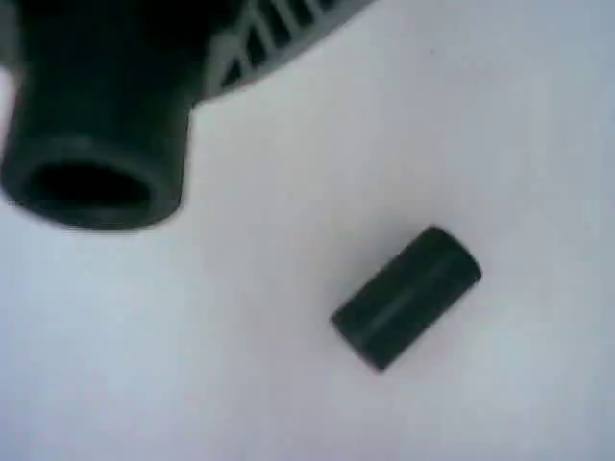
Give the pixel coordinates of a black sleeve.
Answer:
[406,299]

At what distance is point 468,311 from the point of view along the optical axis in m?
0.220

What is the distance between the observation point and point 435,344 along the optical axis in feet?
0.719

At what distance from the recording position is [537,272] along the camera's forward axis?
0.220m

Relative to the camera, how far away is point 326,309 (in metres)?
0.226

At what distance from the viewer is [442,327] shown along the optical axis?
22.0 centimetres
